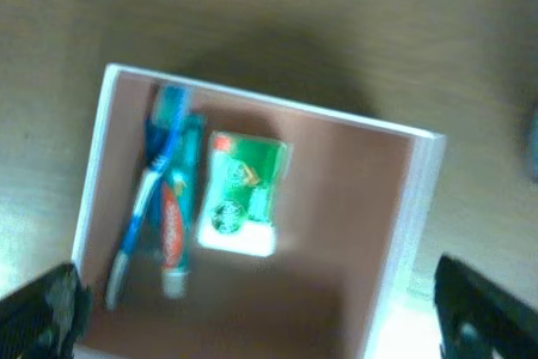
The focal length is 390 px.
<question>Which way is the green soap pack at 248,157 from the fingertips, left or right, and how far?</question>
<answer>3 millimeters to the right</answer>
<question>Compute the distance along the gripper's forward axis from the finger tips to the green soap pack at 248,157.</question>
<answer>184 millimeters</answer>
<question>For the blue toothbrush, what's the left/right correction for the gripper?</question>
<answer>55 millimeters to the left</answer>
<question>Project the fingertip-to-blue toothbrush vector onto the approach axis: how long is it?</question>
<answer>215 millimeters</answer>
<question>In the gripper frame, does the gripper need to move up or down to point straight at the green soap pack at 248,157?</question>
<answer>down</answer>
